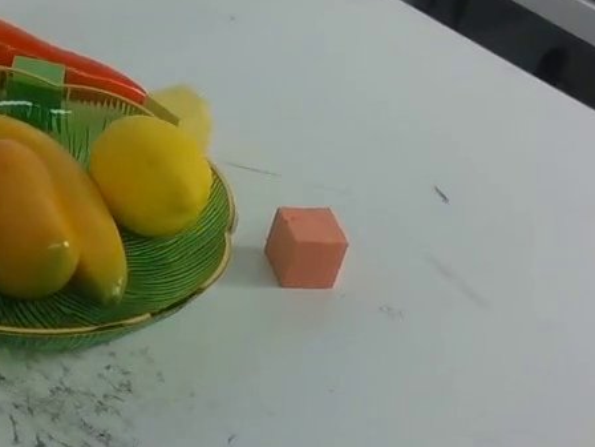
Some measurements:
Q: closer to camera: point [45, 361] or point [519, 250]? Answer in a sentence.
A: Between point [45, 361] and point [519, 250], the one that comes first in depth is point [45, 361].
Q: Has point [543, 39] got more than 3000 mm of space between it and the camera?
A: Nope
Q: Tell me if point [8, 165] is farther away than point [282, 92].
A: Nope
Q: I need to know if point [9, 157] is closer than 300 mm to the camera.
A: Nope
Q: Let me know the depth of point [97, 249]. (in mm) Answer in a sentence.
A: The picture puts point [97, 249] at a depth of 629 mm.
